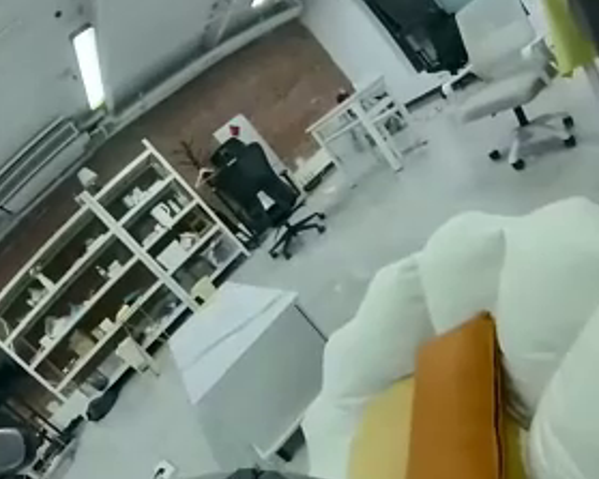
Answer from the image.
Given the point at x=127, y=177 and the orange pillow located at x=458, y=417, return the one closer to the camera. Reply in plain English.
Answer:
Of the two, the point at x=127, y=177 and the orange pillow located at x=458, y=417, the one nearest the camera is the orange pillow located at x=458, y=417.
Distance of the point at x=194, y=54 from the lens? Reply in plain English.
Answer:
The distance from the camera to the point at x=194, y=54 comes out to 4.42 m.
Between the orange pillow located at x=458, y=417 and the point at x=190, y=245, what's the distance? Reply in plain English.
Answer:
The distance separating the orange pillow located at x=458, y=417 and the point at x=190, y=245 is roughly 3.83 m.
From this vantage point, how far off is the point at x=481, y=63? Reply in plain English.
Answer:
From the lens, the point at x=481, y=63 is about 1.72 m away.
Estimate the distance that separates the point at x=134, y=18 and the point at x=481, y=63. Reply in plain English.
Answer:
The distance from the point at x=134, y=18 to the point at x=481, y=63 is 3.19 m.
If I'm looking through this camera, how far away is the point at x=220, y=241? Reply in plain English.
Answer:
In camera coordinates, the point at x=220, y=241 has a depth of 4.07 m.
